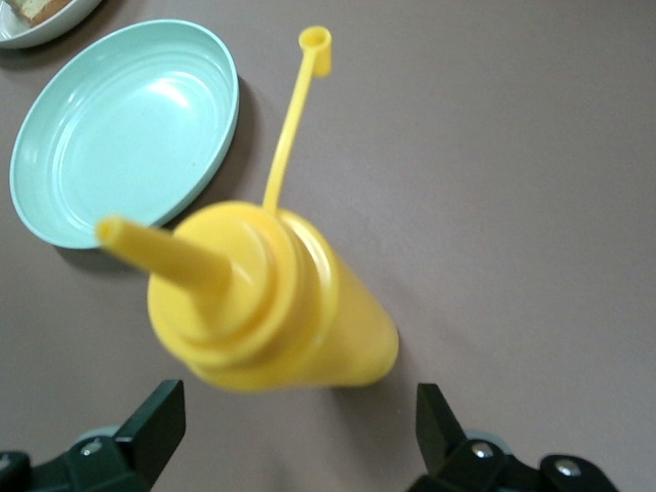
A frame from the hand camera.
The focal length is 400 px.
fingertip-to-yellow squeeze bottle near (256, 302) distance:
9.7 cm
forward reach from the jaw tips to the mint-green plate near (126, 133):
17.6 cm
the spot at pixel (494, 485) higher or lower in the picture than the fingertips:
Lower
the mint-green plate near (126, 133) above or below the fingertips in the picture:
Above
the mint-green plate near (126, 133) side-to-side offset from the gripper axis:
Left 15.4 cm
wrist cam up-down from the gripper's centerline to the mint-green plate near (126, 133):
Up 13.3 cm
